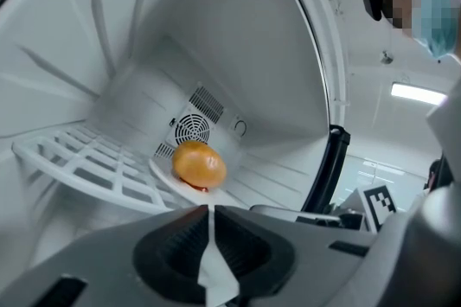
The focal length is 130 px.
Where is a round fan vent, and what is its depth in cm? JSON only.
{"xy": [193, 127], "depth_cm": 27.9}
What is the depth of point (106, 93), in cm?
16.7
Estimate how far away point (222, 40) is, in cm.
17.9
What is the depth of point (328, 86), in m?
0.166
